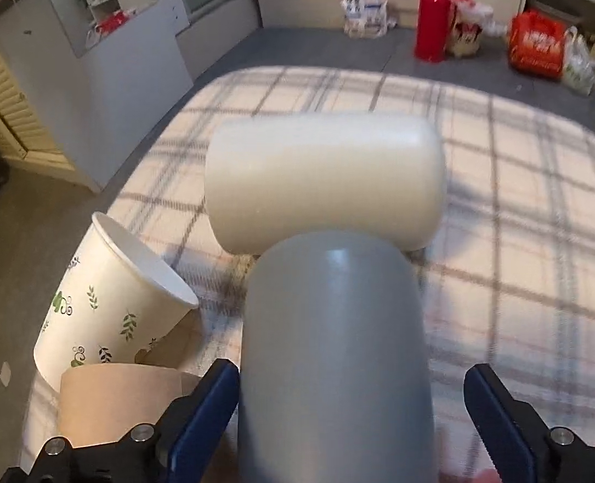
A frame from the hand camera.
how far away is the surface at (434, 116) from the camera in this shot 23.0cm.
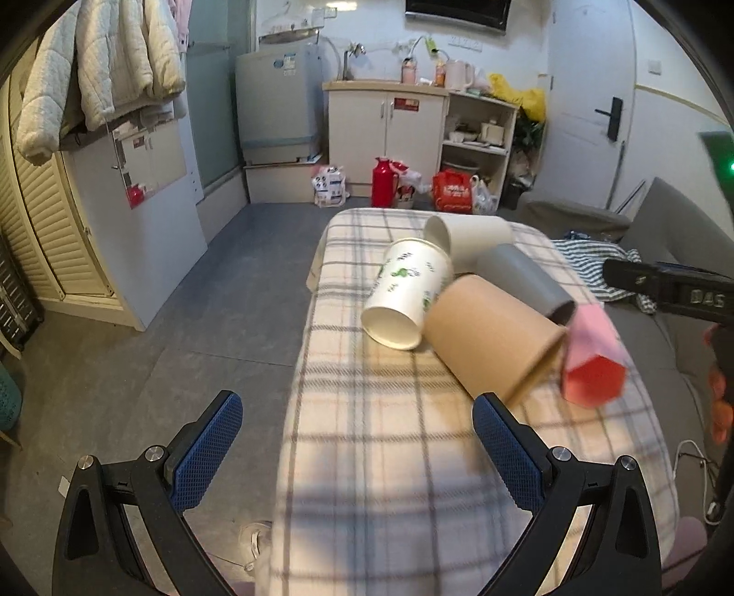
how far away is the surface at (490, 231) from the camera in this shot 28.9cm.
